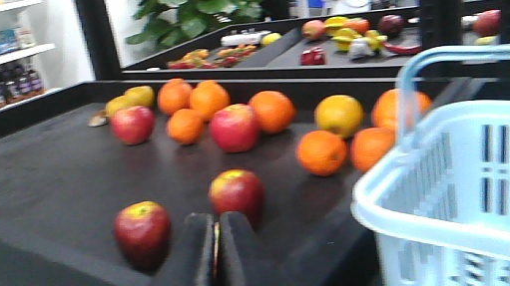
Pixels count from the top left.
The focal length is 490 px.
Q: If I poke the apple on its left side, will it slide toward the centre of the photo?
A: yes
Q: If they were matching objects, which would take up fewer pixels in this wrist-camera shot, the apple or the orange seen at (275, 112)?
A: the orange
Q: Which side of the orange seen at (275, 112) is the midpoint between the orange seen at (275, 112) and the apple, left or right?
A: left
Q: Suppose we store range-from-camera for the apple and the orange seen at (275, 112). Which gets the maximum of the two ranges, the apple or the orange seen at (275, 112)?
A: the orange
